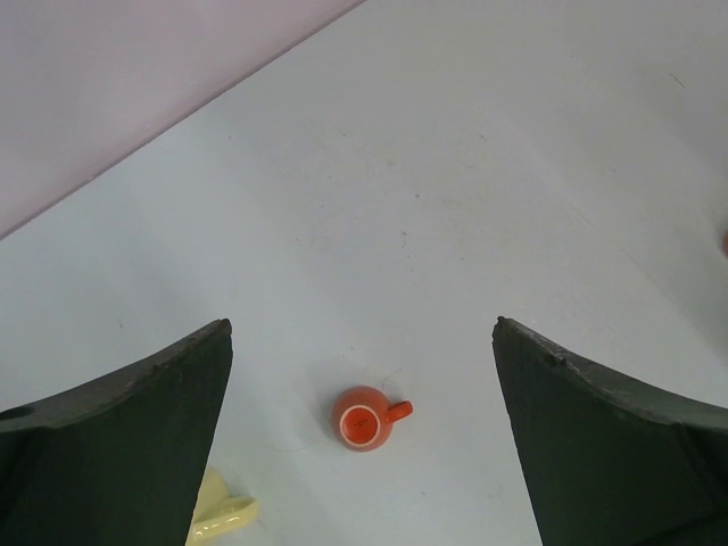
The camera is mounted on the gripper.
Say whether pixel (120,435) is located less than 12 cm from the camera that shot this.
Yes.
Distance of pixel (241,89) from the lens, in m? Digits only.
0.536
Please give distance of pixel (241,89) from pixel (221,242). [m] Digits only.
0.192
